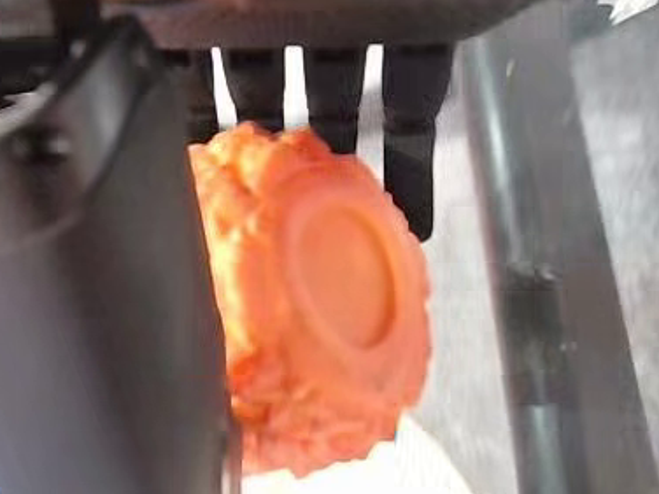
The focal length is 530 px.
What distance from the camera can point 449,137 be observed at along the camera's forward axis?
0.276 meters

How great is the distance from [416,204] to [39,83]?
0.343ft

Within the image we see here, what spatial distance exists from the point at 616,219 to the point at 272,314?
16.3cm

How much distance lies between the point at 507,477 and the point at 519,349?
55 millimetres

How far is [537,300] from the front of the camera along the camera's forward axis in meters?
0.233

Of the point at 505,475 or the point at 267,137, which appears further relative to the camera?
the point at 505,475

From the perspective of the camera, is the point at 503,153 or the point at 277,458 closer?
the point at 277,458

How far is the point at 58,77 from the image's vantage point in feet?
0.143

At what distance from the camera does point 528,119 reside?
0.235m

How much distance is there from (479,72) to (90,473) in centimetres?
24.1

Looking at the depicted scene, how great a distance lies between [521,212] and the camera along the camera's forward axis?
0.776 ft

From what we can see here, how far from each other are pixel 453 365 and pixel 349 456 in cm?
16.1

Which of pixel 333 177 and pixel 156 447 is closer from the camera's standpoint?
pixel 156 447

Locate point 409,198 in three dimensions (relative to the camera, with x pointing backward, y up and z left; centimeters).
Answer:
(-13.7, 1.3, -2.0)

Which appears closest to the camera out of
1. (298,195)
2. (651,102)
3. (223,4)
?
(223,4)

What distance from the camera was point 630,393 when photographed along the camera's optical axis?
20.8 cm

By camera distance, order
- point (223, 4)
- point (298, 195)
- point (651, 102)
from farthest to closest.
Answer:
point (651, 102) → point (298, 195) → point (223, 4)

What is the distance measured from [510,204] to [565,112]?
0.142ft

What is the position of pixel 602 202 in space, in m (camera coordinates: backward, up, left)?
(-0.214, 0.018, -0.104)

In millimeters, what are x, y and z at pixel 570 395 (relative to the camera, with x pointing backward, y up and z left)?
(-222, -57, -93)

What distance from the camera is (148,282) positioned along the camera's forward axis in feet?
0.173

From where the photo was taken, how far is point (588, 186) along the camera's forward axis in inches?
8.57

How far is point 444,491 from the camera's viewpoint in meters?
0.252
